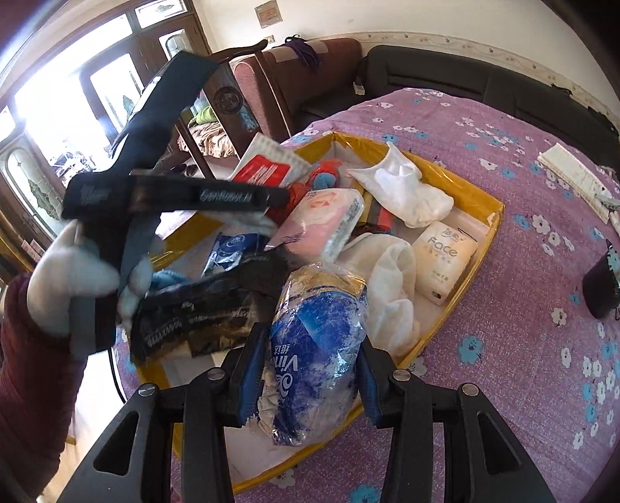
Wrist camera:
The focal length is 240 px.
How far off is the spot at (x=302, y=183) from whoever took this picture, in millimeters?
230
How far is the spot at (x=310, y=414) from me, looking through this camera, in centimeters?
8.3
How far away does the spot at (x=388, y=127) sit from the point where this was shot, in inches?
14.1
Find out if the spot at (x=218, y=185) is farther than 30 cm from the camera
no
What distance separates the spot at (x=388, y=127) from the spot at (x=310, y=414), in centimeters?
44.0
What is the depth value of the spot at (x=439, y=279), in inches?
6.1
